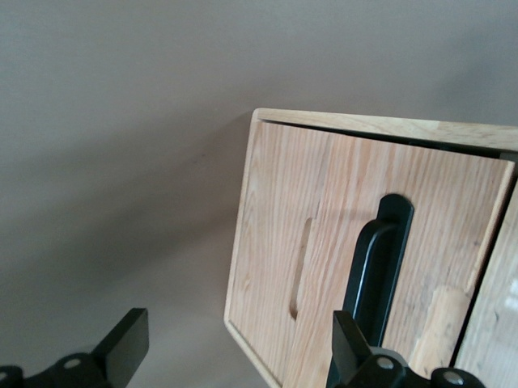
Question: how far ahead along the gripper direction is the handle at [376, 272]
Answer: Close to 80 mm.

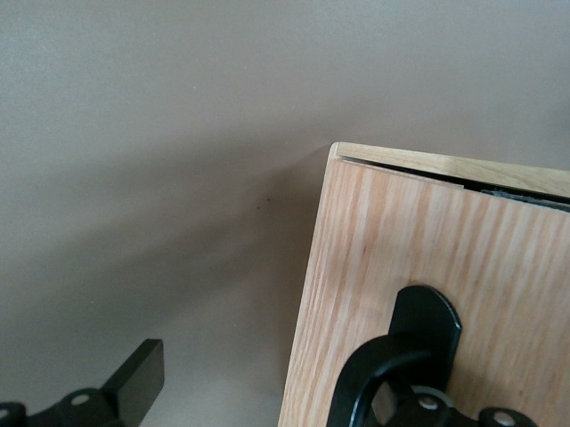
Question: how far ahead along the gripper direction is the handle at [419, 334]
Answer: Close to 37 mm.

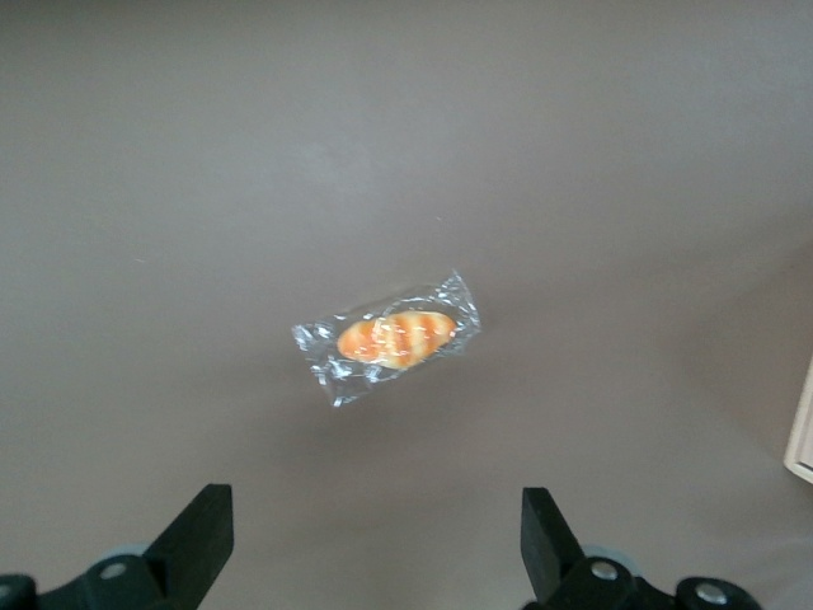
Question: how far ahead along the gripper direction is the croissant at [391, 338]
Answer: Close to 387 mm.

